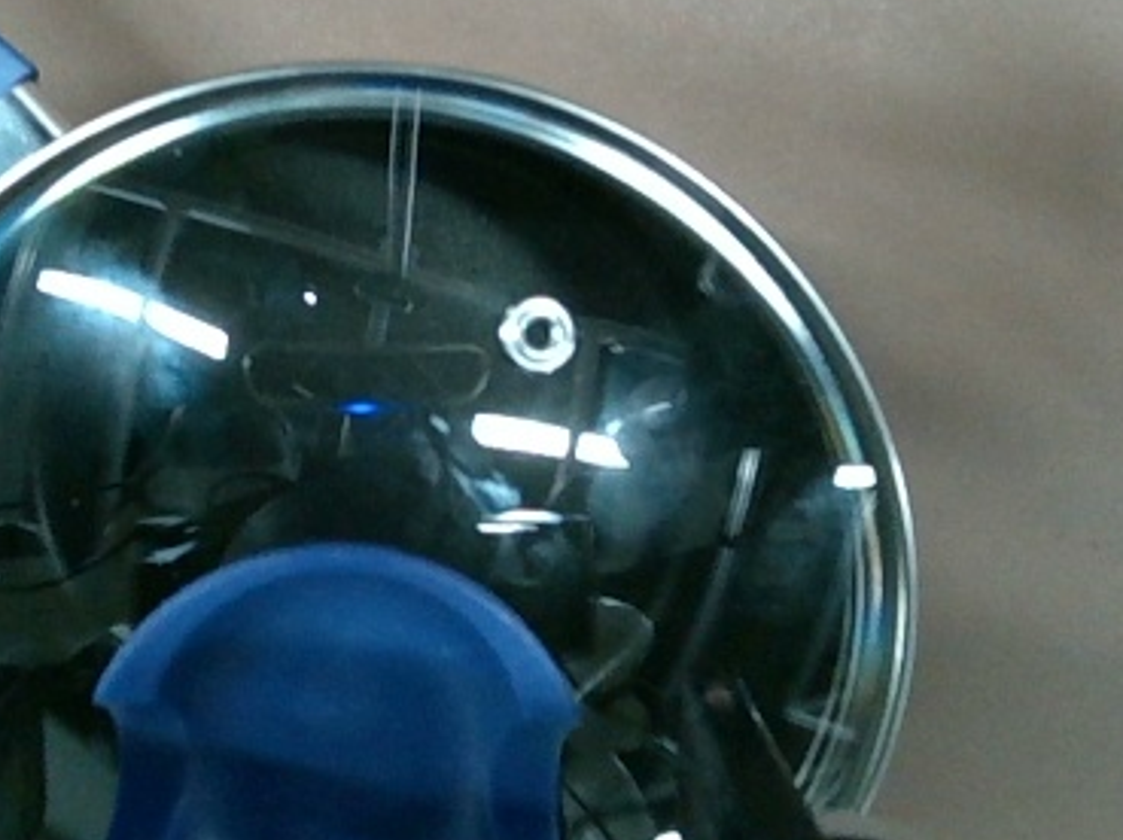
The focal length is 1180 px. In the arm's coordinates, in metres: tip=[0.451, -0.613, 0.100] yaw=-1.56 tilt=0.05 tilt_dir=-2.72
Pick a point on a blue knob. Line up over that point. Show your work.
Blue knob: pixel (336, 798)
Going straight down, the gripper lands at: (361, 751)
Offset right in the image ≈ -0.002 m
Offset up in the image ≈ 0.009 m (as if seen from straight overhead; perspective puts the point's pixel below the landing spot)
Image right, in the arm's axes = (cos(yaw), sin(yaw)) = (cos(-1.56), sin(-1.56)) = (0.011, -1.000)
Image up, in the arm's axes = (-sin(yaw), cos(yaw)) = (1.000, 0.011)
Move = offset right × image right + offset up × image up = -0.002 × (0.011, -1.000) + 0.009 × (1.000, 0.011) = (0.009, 0.002) m
New position = tip + move = (0.451, -0.613) + (0.009, 0.002) = (0.460, -0.611) m
Distance to move = √(0.009² + 0.002²) = 0.009 m
Lined up already (within 0.02 m)? 0.009 < 0.02, so yes
